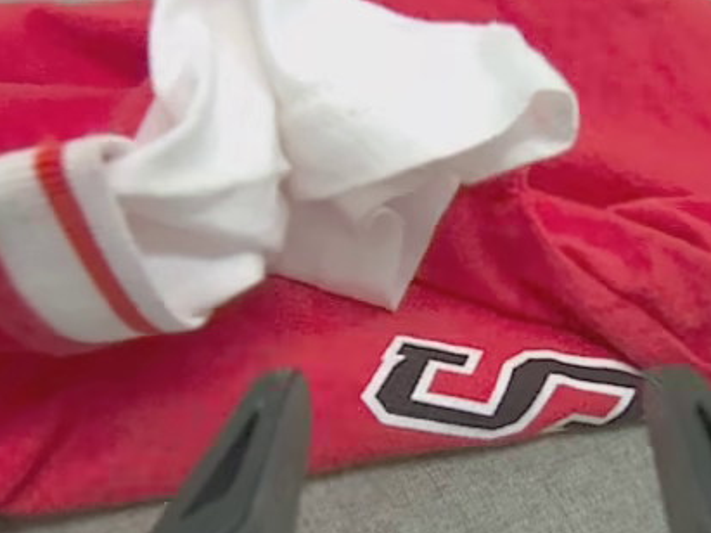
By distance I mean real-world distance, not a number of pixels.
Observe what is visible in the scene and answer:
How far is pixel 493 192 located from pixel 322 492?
0.226ft

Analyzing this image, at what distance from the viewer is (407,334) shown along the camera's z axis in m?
0.176

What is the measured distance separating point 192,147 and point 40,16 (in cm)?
9.5

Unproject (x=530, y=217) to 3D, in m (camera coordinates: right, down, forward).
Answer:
(0.036, -0.010, 0.175)

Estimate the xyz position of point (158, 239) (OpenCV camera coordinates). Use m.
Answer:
(-0.027, -0.003, 0.124)

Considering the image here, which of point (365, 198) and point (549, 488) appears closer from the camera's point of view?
point (365, 198)

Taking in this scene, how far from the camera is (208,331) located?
16.6 centimetres

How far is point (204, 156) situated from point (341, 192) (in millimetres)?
27

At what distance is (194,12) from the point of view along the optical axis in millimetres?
143

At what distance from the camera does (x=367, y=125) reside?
137 mm

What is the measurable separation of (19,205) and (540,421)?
108mm

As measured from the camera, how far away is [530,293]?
0.597ft

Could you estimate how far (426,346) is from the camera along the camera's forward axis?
17.5cm

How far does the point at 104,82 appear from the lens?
0.655 feet

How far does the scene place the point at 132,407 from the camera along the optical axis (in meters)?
0.158

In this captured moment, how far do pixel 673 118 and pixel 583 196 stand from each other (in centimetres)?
4.4

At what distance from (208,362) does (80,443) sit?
25 millimetres

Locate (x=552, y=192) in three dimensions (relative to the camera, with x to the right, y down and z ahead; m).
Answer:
(0.047, -0.017, 0.198)

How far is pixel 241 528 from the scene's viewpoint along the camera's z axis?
81mm
